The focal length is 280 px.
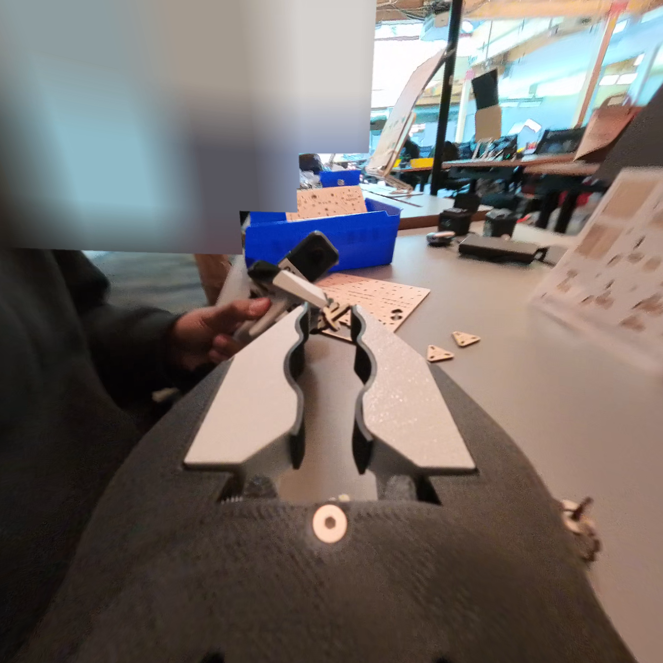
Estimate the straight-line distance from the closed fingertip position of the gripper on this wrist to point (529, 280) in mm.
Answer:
441

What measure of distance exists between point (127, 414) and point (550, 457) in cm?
35.6

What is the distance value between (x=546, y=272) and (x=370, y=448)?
1.827 ft

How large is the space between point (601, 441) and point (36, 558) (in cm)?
36.3

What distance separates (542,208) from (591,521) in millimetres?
2747

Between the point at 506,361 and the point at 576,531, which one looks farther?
the point at 506,361

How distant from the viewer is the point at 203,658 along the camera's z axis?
1.44 inches

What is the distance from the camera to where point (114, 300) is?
7.644ft

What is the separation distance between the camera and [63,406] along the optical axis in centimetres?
20.8

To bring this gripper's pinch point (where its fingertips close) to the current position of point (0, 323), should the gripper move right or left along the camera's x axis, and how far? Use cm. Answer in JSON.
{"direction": "left", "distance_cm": 21.7}

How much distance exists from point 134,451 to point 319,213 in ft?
2.112

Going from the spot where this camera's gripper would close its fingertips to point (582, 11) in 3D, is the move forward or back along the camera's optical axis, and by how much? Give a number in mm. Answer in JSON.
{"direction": "forward", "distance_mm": 4432}

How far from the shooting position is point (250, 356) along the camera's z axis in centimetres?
9.6

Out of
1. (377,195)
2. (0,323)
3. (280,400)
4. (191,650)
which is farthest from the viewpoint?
(377,195)

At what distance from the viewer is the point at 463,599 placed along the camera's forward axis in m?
0.042

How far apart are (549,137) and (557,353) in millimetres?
3434

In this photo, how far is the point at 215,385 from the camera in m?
0.084

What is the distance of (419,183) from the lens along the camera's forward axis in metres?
4.395

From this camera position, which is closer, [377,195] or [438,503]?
[438,503]

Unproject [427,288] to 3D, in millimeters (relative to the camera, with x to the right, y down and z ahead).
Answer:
(156, -69, 452)

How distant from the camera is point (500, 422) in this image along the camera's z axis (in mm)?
225

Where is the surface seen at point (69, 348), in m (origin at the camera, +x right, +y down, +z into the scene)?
(-0.225, 0.014, 0.239)

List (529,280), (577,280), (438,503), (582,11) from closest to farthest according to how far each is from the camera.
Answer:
(438,503)
(577,280)
(529,280)
(582,11)

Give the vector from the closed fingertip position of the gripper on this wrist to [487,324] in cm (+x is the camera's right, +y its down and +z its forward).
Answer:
(19.5, 0.6, 19.5)

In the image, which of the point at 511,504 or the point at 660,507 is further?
the point at 660,507

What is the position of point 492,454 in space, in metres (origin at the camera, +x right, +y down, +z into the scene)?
(0.038, 0.029, 0.066)

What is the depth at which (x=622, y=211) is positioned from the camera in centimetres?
30.9
